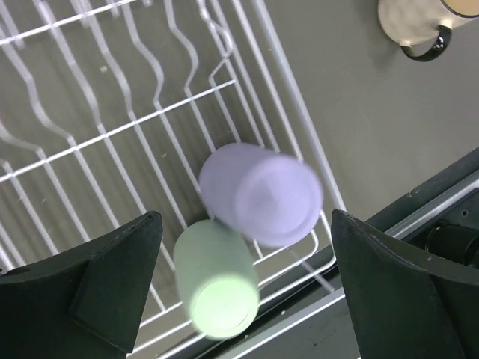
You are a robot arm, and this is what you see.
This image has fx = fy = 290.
**how much further forward from the fingertips to the cream mug @ [412, 22]
Use cm. Roughly is fine.**
The cream mug @ [412, 22] is 26cm ahead.

**Check the distance from my fingertips to the sage green cup. Use cm. Roughly is fine.**
8cm away.

**How much left-right adjustment before the fingers are lined up with the cream mug @ [412, 22]? Use cm. Roughly is fine.**
Just about 18cm right.

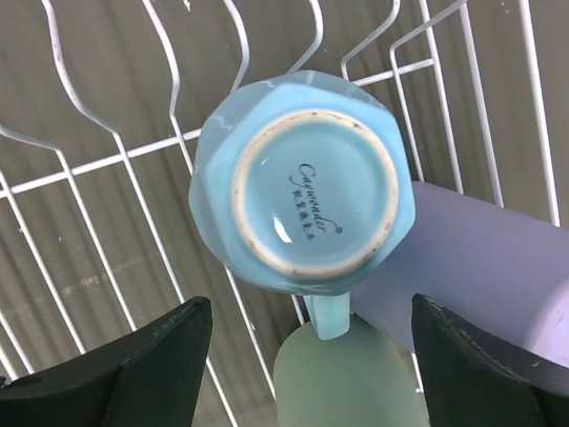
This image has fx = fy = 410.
**Check the distance from my fingertips to the light blue mug. Use cm. Roughly is fine.**
5cm away.

